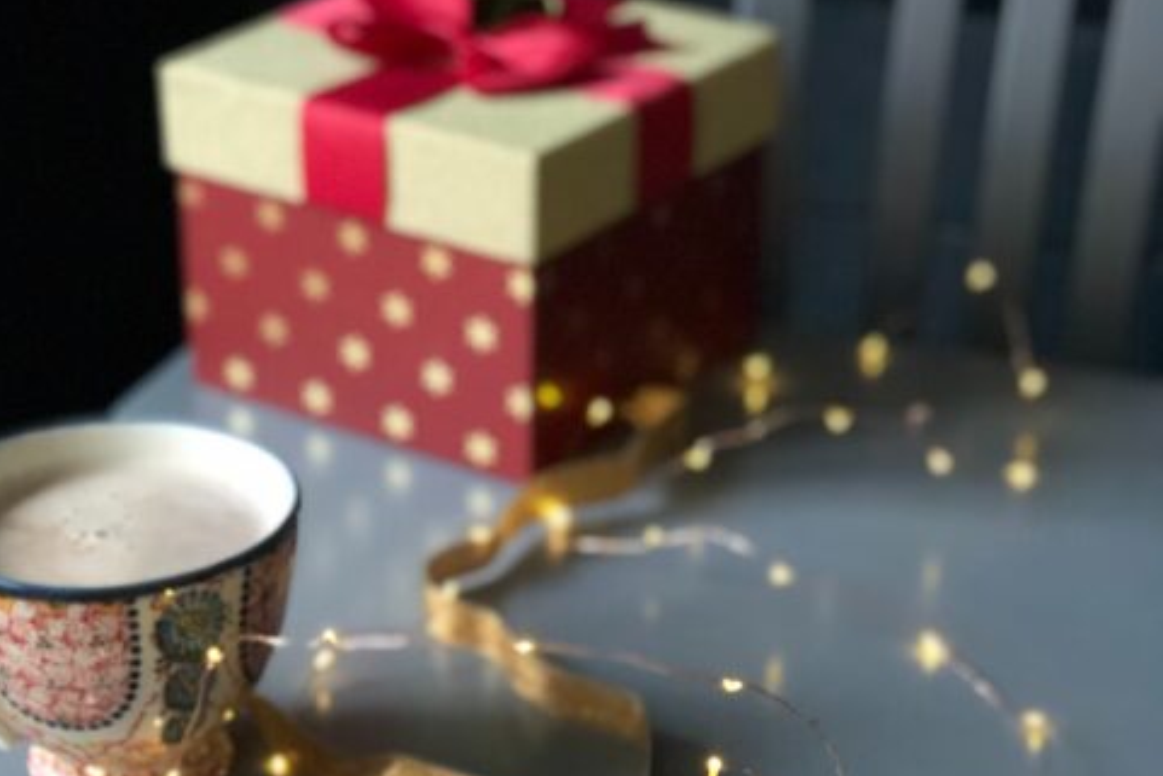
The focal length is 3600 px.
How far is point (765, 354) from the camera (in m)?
1.26
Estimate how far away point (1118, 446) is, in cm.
119.3
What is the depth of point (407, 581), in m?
1.12
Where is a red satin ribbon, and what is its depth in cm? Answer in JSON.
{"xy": [472, 61], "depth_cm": 114.6}
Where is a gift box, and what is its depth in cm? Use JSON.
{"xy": [467, 201], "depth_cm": 111.4}
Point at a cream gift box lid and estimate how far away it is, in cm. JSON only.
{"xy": [467, 131], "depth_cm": 111.1}
